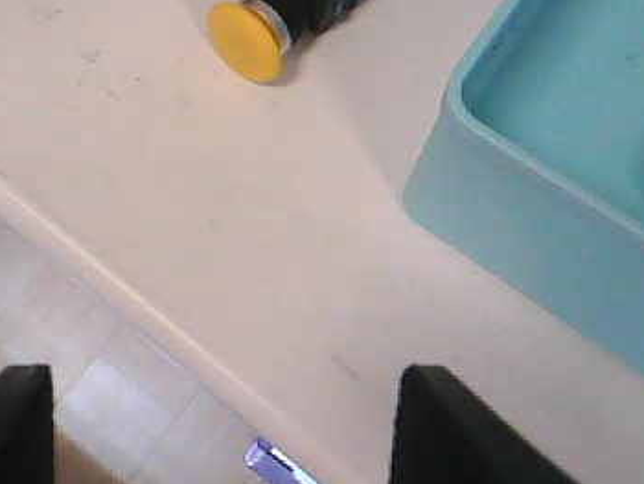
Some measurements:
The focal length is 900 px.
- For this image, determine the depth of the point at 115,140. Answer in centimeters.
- 37.2 cm.
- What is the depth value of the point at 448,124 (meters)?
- 0.293 m.
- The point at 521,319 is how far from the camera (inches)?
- 14.9 in.
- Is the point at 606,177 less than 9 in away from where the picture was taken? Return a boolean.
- False
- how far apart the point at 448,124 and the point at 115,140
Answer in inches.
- 5.9 in.
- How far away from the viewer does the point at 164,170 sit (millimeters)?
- 371 mm.
